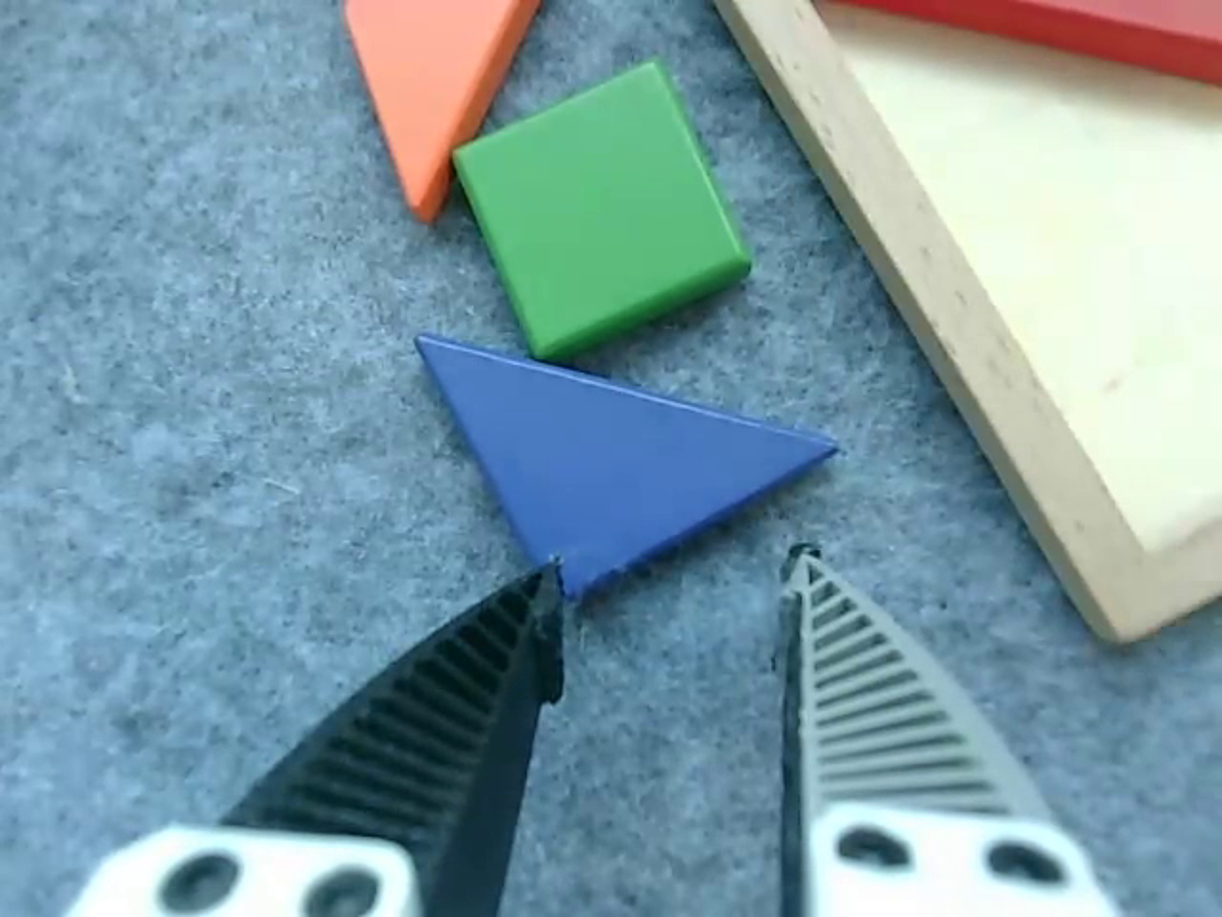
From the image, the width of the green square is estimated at 3cm.
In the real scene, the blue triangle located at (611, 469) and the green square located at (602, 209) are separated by 4cm, point to point.
